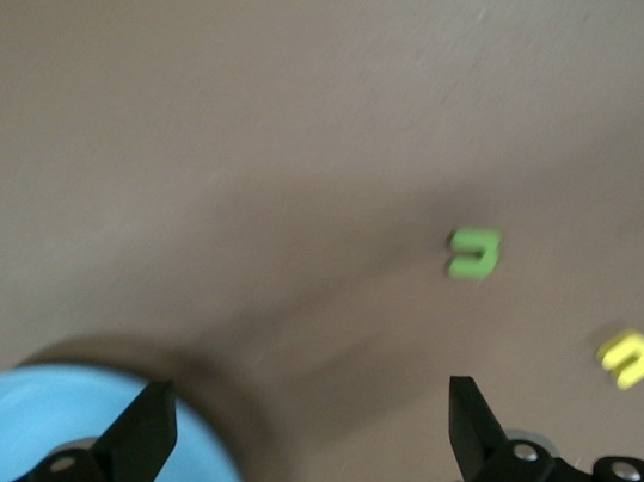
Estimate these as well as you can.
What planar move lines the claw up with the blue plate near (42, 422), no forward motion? 162 millimetres to the left / 66 millimetres down
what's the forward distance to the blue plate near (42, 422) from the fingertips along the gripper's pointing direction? About 92 millimetres
